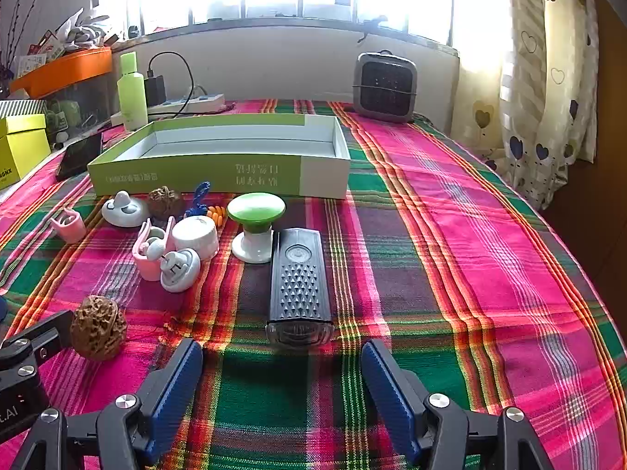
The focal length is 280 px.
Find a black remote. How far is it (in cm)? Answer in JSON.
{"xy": [300, 321], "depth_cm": 11.1}
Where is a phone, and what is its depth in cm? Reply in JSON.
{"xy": [74, 161], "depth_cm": 31.1}
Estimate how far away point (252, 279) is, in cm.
15.7
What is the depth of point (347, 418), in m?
0.100
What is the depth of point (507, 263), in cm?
16.8
